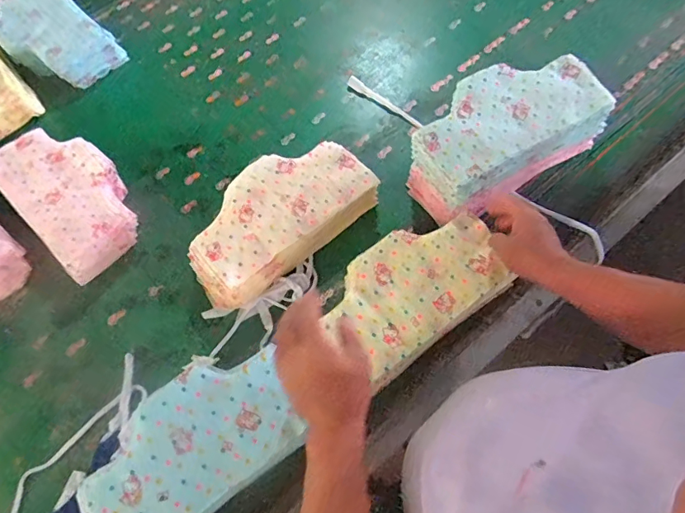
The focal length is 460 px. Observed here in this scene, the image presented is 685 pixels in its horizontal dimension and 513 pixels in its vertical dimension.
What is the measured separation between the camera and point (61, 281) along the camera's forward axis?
2.594ft

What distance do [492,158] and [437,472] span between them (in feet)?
1.52

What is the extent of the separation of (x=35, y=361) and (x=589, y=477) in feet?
2.60

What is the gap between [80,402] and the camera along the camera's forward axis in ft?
2.31

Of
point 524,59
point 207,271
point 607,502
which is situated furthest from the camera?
point 524,59

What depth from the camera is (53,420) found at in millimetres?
700

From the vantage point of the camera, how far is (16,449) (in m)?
0.69

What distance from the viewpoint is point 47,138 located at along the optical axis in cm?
86.1

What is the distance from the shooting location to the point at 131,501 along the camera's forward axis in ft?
1.86

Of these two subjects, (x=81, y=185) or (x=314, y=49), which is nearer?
(x=81, y=185)

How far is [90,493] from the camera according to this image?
0.57m

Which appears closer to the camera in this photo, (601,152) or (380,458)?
(380,458)

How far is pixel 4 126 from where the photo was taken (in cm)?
93.3

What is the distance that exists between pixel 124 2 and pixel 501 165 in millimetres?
1007

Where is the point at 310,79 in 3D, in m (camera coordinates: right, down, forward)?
(-0.067, -0.373, 0.967)

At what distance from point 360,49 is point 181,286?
63.5 cm

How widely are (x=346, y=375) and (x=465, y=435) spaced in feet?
0.44

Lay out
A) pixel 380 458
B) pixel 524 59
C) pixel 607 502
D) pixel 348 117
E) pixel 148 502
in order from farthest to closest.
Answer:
1. pixel 524 59
2. pixel 348 117
3. pixel 380 458
4. pixel 148 502
5. pixel 607 502

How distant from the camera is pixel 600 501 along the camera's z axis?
0.918 ft

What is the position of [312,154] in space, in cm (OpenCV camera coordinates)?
(-5.2, -17.7, 79.4)

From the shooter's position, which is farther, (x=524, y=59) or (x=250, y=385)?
(x=524, y=59)

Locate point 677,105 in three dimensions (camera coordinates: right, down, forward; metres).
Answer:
(0.681, -0.306, 0.930)

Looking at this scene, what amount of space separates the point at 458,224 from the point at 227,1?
32.52 inches
